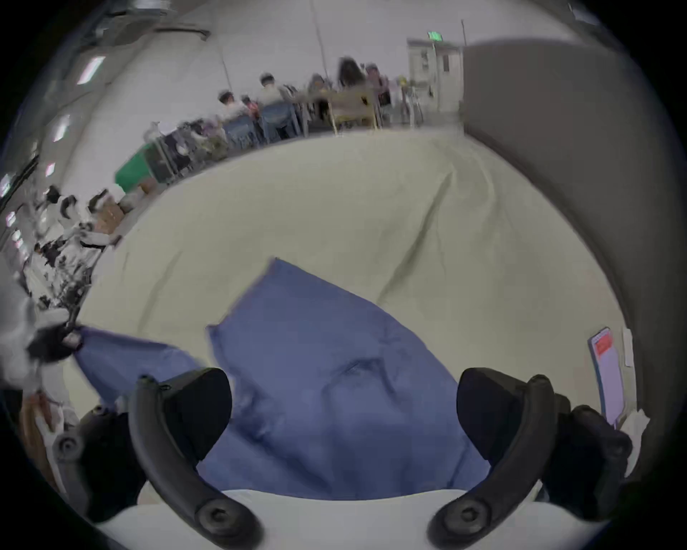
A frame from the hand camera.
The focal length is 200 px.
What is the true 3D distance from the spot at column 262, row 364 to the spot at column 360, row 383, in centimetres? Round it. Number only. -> 12
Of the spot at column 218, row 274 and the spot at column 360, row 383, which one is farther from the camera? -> spot at column 218, row 274
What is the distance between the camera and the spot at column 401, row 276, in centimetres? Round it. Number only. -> 27
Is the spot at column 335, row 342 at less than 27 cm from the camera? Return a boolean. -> True
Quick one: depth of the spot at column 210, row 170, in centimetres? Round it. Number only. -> 94
